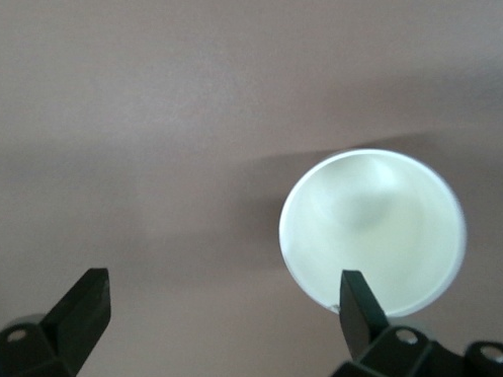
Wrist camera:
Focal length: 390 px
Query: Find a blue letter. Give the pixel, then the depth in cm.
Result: Blue letter not found.
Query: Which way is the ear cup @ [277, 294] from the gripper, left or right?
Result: Can't see any ear cup.
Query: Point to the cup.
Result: [371, 231]
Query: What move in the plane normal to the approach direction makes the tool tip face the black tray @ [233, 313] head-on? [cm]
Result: No black tray visible.
